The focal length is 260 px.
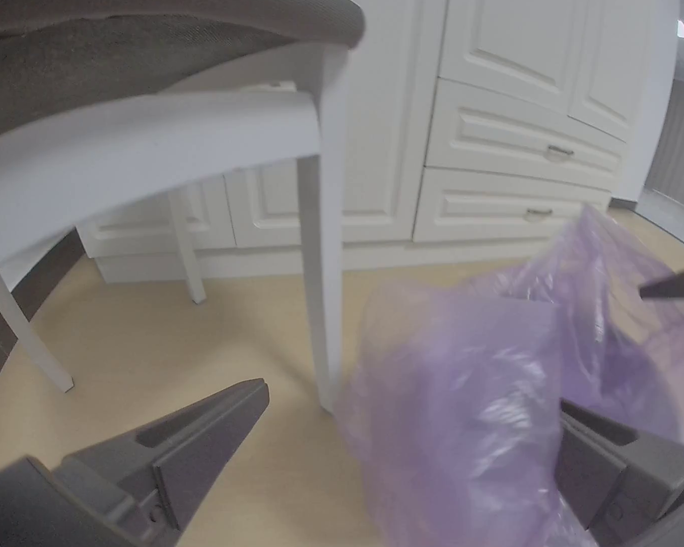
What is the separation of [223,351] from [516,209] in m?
0.749

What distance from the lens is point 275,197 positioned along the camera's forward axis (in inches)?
19.87

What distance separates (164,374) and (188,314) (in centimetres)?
14.5

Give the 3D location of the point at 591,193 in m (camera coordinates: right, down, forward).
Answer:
(0.794, -0.254, 0.581)

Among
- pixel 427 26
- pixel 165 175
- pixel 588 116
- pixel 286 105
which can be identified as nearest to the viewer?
pixel 165 175

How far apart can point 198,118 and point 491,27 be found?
22.92 inches

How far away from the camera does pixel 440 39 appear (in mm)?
344

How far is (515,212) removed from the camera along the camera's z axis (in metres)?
0.589

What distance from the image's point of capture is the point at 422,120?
43.9 centimetres

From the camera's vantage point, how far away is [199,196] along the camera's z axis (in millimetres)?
477

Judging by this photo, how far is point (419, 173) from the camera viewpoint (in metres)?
0.505

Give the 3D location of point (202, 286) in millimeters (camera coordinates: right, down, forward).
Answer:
(-299, 30, 534)

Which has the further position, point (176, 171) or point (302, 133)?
point (302, 133)

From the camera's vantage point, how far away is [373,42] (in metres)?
0.348

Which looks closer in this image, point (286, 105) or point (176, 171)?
point (176, 171)

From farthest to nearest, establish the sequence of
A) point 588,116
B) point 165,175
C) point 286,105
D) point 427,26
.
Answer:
point 588,116 > point 427,26 > point 286,105 > point 165,175

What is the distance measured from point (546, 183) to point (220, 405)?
799mm

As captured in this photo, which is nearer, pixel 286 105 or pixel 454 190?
pixel 286 105

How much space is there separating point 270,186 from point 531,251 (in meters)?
0.788

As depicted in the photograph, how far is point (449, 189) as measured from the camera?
532 mm

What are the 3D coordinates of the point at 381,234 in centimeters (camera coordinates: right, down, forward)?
(8.8, -8.9, 58.7)

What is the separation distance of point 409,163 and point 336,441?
1.657ft

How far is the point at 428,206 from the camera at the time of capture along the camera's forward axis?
1.818 feet
